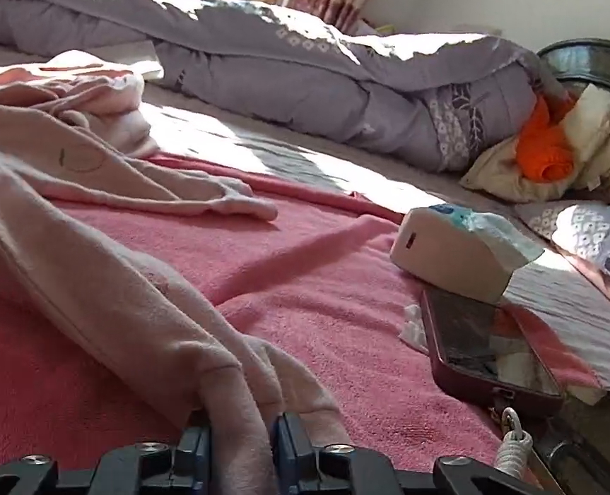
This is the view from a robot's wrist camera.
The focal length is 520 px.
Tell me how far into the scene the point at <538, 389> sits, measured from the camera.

25.9 cm or so.

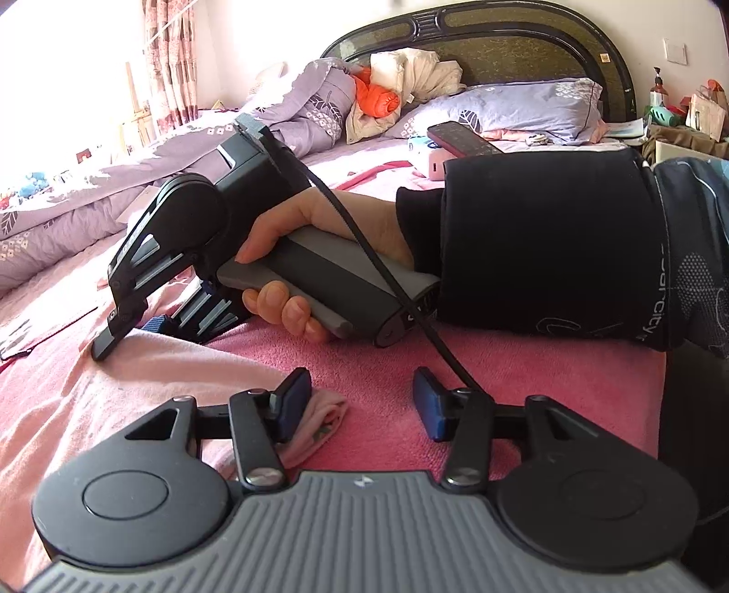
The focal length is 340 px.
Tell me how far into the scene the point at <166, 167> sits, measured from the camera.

80.1 cm or so.

